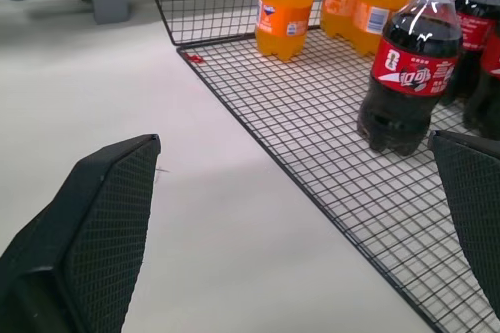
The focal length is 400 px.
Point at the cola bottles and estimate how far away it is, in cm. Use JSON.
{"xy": [414, 69], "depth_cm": 32.4}
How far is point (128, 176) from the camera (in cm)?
8.1
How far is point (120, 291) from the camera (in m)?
0.074
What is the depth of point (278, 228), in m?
0.269
